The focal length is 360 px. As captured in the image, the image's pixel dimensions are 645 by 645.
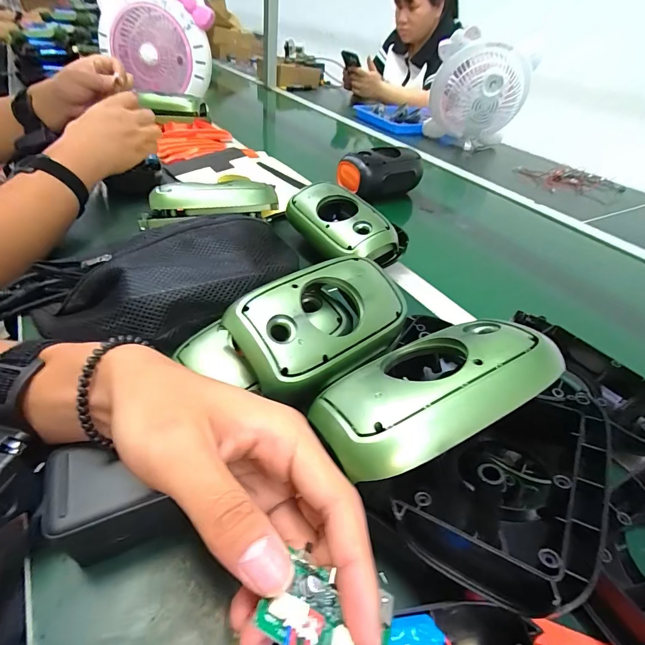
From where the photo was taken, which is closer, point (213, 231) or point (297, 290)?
point (297, 290)

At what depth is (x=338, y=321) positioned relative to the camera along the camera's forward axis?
1.030 ft

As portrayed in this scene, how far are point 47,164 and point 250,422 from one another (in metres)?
0.46

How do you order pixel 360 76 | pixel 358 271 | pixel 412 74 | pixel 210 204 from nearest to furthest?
pixel 358 271 → pixel 210 204 → pixel 360 76 → pixel 412 74

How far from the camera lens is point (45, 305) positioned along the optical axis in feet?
1.17

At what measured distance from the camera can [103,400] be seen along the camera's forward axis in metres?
0.19

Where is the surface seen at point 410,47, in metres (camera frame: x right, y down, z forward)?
(0.339, -1.057, 1.410)

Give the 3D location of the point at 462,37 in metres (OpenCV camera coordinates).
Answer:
(0.345, -0.701, 0.904)

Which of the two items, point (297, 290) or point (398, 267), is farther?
point (398, 267)

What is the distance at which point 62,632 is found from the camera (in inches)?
7.16

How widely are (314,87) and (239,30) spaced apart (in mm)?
746

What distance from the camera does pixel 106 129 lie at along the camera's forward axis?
0.49 metres

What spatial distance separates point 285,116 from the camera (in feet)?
4.99

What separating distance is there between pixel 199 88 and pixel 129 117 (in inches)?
19.74

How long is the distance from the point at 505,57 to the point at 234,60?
5.232 ft

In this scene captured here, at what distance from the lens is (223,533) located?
129 millimetres

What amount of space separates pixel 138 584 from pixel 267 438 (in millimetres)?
137

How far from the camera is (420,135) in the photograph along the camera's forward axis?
3.644ft

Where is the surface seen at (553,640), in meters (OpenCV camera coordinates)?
(0.129, 0.177, 0.200)

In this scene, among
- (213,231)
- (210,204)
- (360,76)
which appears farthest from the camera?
(360,76)

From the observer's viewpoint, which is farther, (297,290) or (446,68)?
(446,68)

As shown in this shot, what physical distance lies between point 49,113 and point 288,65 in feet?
4.16

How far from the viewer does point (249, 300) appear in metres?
0.27
